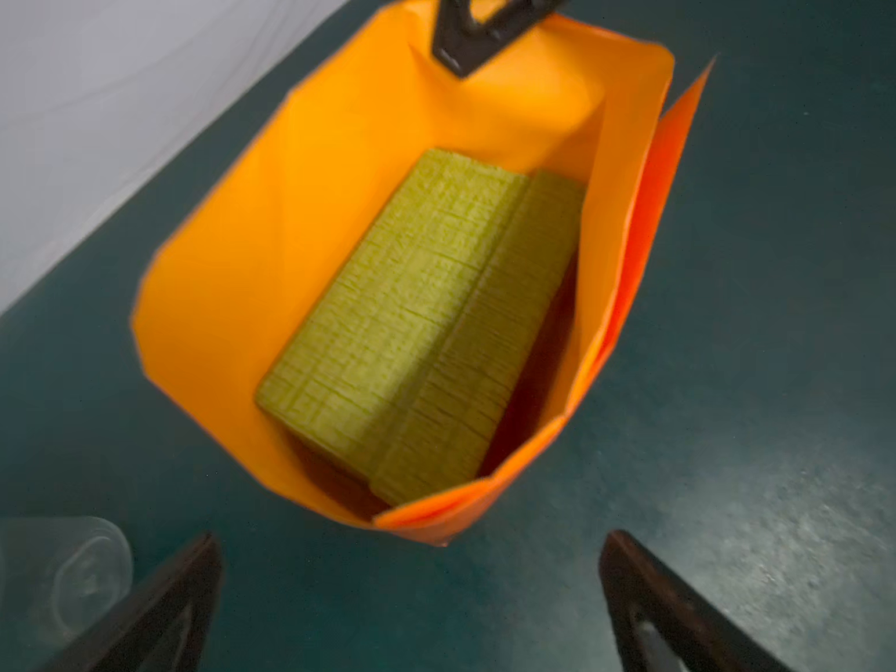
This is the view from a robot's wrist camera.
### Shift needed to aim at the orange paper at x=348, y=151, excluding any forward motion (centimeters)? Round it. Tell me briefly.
I'd say 3 cm left and 8 cm up.

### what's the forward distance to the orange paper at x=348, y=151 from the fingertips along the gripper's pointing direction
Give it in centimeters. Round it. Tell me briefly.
12 cm or so.

